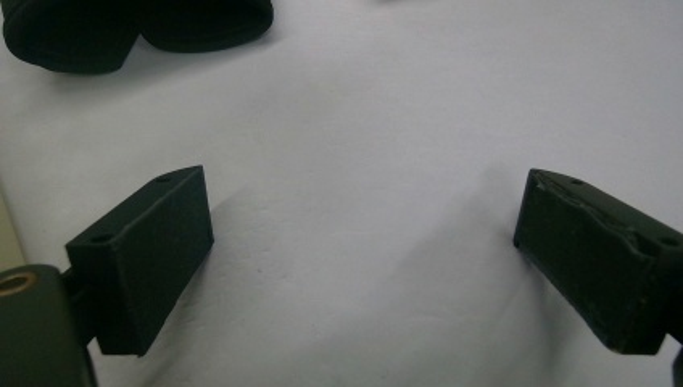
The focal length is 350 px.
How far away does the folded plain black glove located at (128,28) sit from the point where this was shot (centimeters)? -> 12.7 centimeters
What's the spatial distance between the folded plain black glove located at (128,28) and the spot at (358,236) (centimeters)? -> 11.3 centimeters
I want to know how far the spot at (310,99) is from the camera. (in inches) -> 4.8 inches
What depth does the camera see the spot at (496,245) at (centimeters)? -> 10.1 centimeters
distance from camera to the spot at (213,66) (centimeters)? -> 12.6 centimeters
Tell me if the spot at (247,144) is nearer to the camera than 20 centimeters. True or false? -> True
